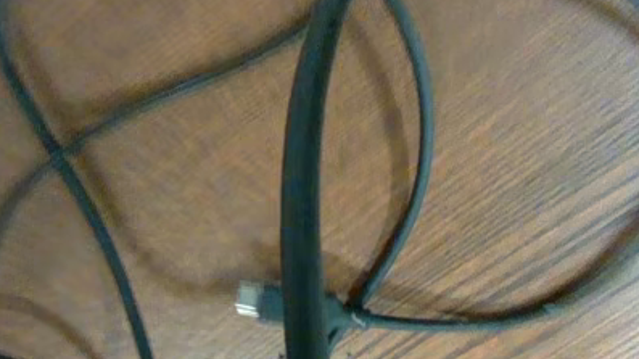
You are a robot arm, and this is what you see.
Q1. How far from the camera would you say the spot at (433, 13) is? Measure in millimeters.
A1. 149 mm

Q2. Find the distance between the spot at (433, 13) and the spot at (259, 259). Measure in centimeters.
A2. 9.0 cm

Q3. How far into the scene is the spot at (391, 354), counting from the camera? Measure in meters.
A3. 0.169 m

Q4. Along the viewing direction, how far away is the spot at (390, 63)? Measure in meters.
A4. 0.152 m

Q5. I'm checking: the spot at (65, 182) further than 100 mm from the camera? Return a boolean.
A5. true

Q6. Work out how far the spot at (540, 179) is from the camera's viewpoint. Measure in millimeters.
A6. 156 mm

